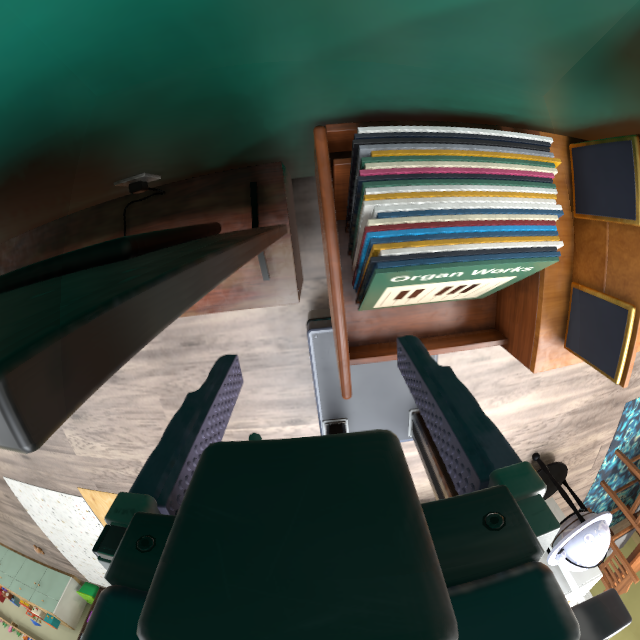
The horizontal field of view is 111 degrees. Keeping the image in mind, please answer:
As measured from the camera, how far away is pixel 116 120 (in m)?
0.28

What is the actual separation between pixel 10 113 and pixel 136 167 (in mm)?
395

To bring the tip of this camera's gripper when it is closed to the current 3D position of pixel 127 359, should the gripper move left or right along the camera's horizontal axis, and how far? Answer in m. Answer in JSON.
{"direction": "left", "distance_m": 0.066}

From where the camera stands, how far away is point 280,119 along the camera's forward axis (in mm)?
423

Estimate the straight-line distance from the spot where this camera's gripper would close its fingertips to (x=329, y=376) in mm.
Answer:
1053

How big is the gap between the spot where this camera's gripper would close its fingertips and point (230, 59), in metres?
0.26

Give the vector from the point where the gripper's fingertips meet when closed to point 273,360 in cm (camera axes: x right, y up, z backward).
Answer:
(-20.8, -16.1, -129.9)

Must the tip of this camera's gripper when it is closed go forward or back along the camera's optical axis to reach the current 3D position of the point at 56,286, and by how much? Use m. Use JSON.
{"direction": "forward", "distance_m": 0.029}

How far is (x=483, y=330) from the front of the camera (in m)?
0.77

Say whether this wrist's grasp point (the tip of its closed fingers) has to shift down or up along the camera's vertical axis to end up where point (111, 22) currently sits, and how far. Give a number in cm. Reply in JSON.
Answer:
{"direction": "up", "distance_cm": 20.3}

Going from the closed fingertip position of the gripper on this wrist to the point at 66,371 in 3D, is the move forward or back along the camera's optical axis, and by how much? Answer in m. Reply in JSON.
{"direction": "back", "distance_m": 0.098}

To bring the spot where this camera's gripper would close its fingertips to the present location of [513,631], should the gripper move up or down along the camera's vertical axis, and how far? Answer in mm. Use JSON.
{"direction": "down", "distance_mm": 24}

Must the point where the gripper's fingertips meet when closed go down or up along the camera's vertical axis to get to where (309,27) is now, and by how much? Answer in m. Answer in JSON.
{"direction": "up", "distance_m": 0.239}

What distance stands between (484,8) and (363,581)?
0.29m

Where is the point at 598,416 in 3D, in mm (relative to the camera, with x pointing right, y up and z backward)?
(1937, -671, -1656)

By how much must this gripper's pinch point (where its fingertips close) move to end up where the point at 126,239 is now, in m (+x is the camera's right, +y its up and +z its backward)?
(-0.221, 0.113, -0.160)

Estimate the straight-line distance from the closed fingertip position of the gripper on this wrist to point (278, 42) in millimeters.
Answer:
247

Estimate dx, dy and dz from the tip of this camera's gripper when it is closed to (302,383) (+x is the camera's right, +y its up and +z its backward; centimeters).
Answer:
(-8.0, -27.2, -133.8)

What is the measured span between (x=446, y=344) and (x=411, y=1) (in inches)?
26.64

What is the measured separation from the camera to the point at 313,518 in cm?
3.3
